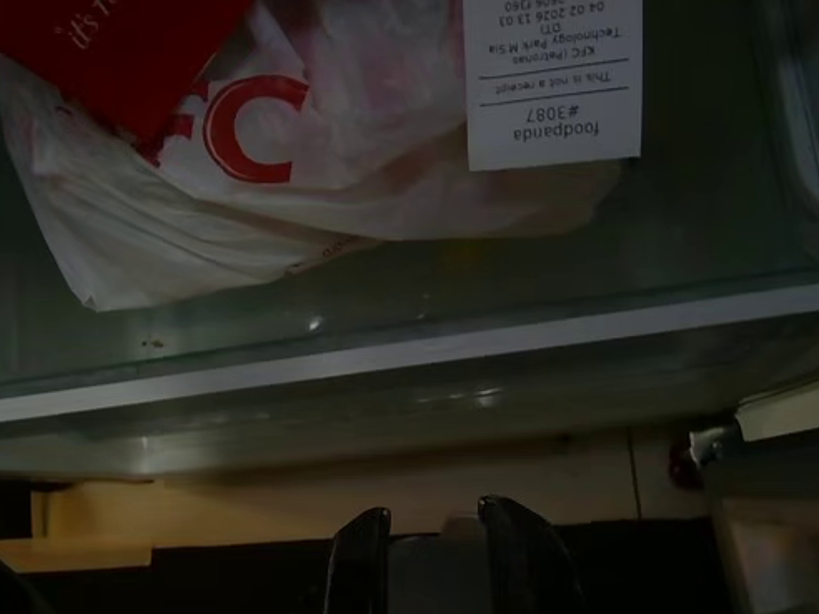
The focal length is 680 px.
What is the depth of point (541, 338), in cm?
21.1
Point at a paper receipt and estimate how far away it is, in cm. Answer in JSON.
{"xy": [551, 85], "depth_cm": 15.2}
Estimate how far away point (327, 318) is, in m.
0.235
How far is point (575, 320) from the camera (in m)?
0.211
